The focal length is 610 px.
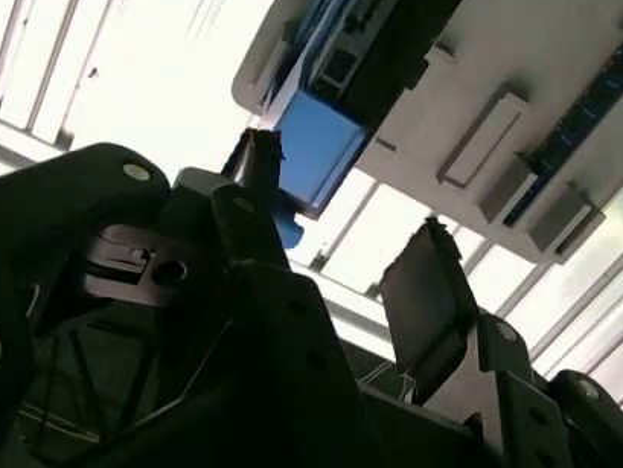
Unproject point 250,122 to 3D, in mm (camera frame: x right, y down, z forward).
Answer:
(-32, -59, 323)

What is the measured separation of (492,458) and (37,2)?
0.300 metres

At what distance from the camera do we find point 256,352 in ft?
0.265

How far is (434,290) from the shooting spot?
132mm

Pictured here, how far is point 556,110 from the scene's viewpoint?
31.2 centimetres

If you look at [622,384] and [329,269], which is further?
[622,384]

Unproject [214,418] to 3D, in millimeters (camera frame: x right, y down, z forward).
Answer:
(-12, 23, 75)

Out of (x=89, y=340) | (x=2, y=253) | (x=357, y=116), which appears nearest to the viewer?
(x=2, y=253)

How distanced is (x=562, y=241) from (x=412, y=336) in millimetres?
229

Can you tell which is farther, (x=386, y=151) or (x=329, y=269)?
(x=329, y=269)

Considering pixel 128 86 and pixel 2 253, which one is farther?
pixel 128 86

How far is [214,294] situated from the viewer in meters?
0.098

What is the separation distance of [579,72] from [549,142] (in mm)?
37

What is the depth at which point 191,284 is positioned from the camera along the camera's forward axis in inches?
4.14

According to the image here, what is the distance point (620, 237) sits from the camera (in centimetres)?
35.7

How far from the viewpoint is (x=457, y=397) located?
0.106 metres

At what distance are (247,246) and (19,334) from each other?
0.143 feet

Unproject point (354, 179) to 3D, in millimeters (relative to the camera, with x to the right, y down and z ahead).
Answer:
(24, -31, 339)

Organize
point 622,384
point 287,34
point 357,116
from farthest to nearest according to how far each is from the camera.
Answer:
point 622,384 > point 287,34 > point 357,116

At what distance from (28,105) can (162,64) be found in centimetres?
7.7

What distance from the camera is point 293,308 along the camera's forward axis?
87 mm

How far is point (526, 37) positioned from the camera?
0.962 feet

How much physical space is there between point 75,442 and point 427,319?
1.571m
